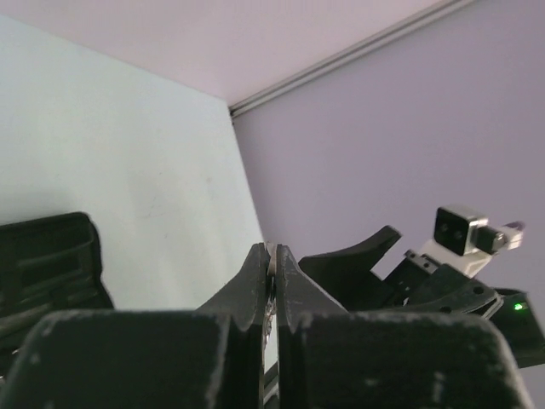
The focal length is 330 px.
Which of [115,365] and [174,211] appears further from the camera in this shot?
[174,211]

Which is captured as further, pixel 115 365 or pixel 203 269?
pixel 203 269

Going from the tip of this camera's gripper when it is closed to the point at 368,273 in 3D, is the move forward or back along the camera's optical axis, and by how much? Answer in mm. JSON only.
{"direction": "forward", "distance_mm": 209}

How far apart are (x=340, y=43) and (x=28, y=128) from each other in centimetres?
66.9

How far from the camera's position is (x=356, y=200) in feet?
2.840

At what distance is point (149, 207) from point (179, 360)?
60.3cm

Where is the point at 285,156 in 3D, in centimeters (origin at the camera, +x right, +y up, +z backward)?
(2.9, 14.3, -94.0)

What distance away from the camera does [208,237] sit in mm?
714

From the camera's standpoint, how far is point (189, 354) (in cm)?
3.2

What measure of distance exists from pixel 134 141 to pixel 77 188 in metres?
0.155

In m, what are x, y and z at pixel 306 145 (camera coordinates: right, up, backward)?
(0.086, 0.170, -0.913)

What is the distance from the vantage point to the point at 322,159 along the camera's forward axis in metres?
0.897

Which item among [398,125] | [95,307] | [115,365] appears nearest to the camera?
[115,365]

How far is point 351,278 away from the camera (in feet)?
1.156

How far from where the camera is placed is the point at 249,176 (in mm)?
989

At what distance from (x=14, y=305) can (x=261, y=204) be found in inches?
26.30

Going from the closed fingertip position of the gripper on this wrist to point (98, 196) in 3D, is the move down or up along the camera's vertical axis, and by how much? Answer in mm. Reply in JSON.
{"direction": "up", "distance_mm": 34}

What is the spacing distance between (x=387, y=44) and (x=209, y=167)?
1.725 ft

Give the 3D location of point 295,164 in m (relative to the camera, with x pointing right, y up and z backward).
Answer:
(0.055, 0.120, -0.930)

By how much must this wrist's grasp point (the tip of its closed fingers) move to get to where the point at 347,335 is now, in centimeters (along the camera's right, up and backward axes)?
(0.9, 0.5, 11.7)

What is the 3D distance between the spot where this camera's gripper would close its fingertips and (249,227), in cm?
72.2

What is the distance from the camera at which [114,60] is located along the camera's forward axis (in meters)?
0.615

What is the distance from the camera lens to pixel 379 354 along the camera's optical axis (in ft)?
0.103

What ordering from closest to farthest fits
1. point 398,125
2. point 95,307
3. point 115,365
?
point 115,365 → point 95,307 → point 398,125

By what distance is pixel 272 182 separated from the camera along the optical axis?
961mm

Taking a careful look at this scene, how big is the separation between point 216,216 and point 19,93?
0.416 metres
